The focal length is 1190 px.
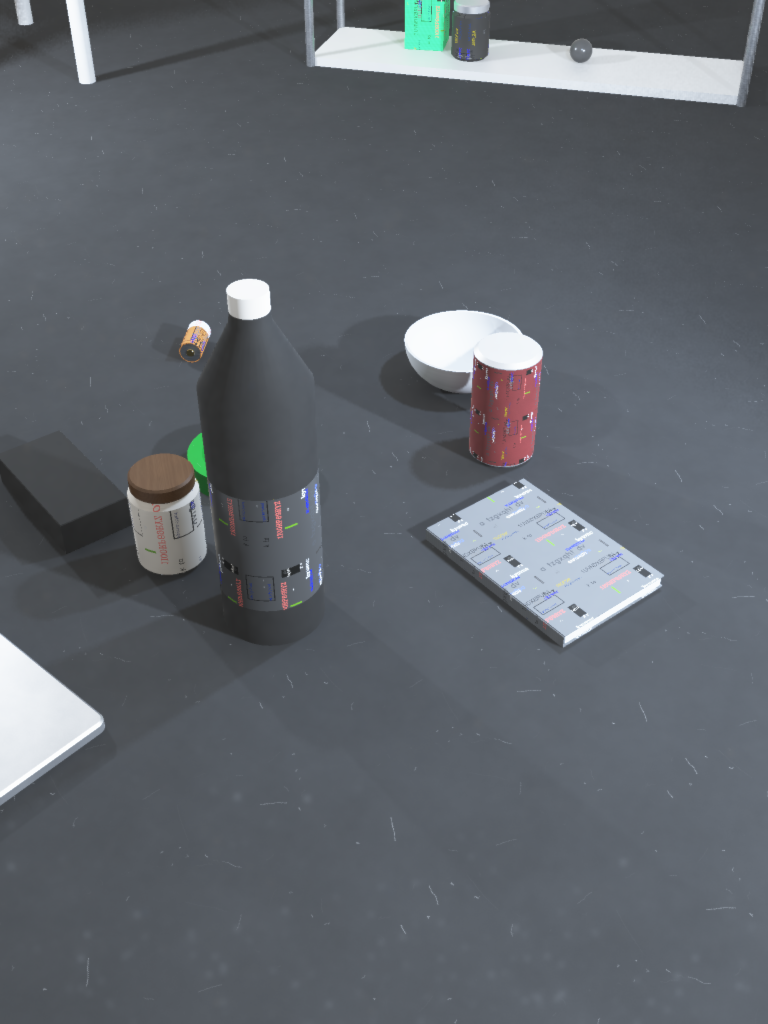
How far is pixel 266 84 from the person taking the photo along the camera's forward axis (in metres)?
2.063

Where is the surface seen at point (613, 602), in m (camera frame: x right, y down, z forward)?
(0.197, 0.078, 1.025)

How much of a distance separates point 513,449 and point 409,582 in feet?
0.654

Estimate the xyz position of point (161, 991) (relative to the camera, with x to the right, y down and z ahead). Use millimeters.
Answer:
(-142, 306, 763)

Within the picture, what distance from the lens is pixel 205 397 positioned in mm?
872

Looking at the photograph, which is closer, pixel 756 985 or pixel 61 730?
pixel 756 985

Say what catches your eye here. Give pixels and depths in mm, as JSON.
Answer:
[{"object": "box", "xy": [64, 491], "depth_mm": 1114}, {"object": "book", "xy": [544, 561], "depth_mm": 1067}]

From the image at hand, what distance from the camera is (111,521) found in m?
1.110

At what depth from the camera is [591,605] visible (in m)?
1.022

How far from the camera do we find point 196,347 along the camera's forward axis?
1342 mm

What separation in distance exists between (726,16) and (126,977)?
220.3cm

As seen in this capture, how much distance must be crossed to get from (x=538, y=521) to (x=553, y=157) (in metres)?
0.895

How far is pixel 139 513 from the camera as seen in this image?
3.374 feet

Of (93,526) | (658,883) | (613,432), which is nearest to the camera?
(658,883)

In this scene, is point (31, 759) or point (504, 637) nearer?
point (31, 759)

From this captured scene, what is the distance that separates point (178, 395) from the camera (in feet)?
4.274

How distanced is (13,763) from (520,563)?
45.7 centimetres

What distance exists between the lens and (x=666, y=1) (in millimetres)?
2435
